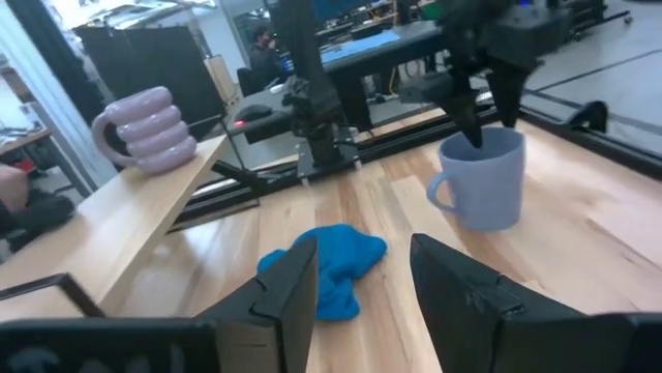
Estimate the left/right move needed to align the gripper with the grey-blue mug at pixel (481, 174). [centimeters]
14.2 right

fingertips—the lilac mug at pixel (146, 117) distance in centimeters?
43.5

How far in the gripper's pointing direction does the grey-blue mug at pixel (481, 174) lie beyond the fingertips in centimeters?
23.0

